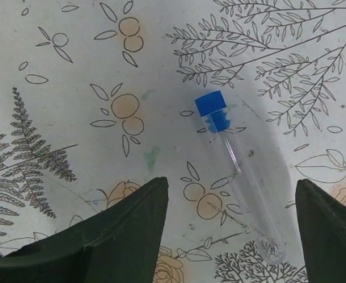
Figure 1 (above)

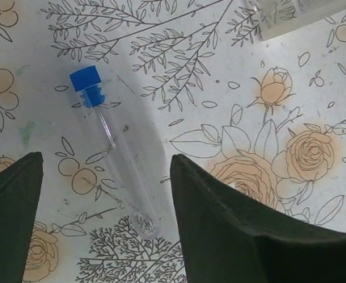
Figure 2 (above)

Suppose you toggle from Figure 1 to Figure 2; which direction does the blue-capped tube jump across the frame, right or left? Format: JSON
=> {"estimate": "left"}
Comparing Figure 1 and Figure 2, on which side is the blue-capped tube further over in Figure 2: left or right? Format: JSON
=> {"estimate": "left"}
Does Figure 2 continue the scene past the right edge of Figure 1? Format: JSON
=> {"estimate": "yes"}
